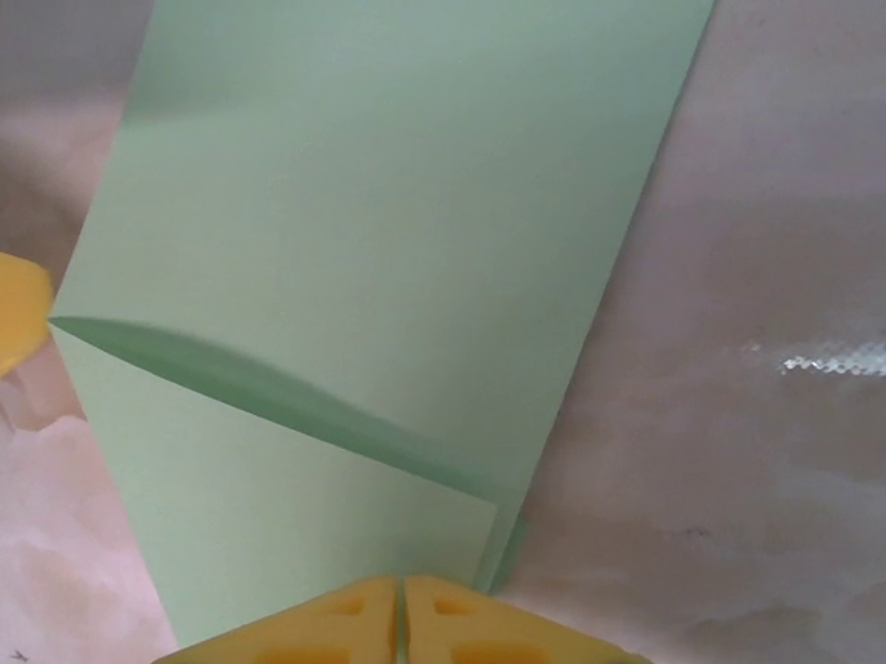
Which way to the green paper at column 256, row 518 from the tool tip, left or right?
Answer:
left
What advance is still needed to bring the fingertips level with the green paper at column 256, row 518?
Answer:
0.015m
